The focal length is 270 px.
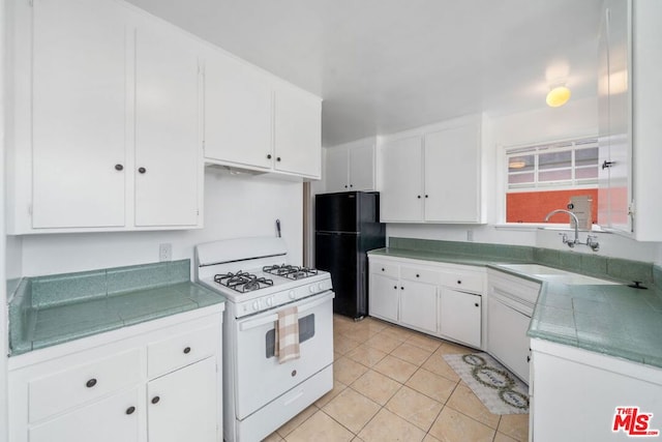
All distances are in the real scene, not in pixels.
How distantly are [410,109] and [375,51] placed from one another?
1.09 metres

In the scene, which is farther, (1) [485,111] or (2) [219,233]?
(1) [485,111]

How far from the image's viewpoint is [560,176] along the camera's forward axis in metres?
2.69

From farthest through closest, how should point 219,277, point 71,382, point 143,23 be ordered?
point 219,277, point 143,23, point 71,382

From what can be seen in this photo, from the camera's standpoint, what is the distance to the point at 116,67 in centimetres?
135

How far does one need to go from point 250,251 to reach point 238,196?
1.56 feet

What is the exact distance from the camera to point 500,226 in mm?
2906

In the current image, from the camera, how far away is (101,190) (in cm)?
134

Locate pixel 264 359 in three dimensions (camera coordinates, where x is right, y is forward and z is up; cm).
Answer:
(-40, 161, -83)

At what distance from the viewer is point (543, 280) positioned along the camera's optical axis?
1.86m

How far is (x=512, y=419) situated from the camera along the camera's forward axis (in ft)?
5.79

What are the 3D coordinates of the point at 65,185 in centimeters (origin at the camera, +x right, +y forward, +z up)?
(-123, 124, 16)

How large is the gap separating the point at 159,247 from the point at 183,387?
2.95 ft

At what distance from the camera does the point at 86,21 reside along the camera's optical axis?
4.18 ft

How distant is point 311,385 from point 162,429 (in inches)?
35.9

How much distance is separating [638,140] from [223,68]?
212cm

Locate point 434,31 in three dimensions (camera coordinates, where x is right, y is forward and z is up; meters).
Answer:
(0.61, 1.56, 1.10)

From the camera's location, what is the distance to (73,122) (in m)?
1.24

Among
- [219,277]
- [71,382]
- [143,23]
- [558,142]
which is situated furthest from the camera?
[558,142]

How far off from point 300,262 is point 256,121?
4.65ft

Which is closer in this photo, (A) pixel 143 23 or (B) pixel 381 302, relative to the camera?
(A) pixel 143 23

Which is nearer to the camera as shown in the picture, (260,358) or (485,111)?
(260,358)

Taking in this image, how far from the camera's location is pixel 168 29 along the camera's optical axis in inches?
59.9
